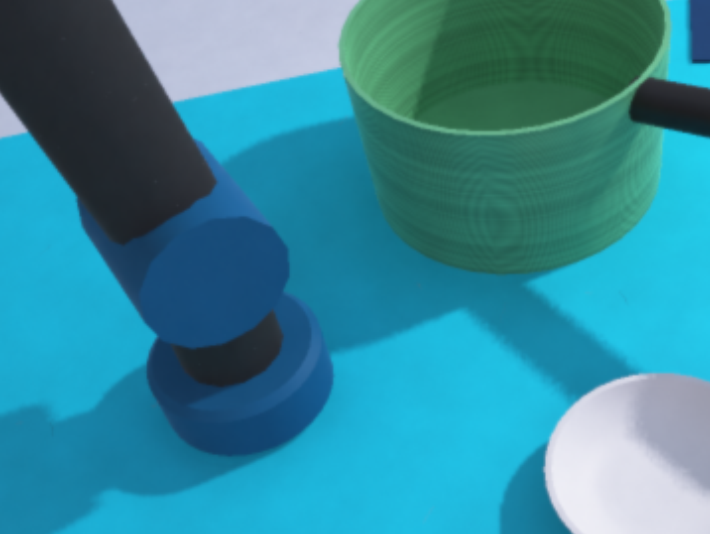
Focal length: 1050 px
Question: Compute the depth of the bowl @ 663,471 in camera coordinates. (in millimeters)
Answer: 452

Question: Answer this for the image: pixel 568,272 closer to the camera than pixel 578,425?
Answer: no

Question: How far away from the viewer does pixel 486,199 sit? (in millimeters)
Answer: 523

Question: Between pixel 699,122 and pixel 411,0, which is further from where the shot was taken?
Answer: pixel 411,0

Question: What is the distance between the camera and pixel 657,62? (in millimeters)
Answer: 509

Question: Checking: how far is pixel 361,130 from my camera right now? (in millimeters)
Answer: 562

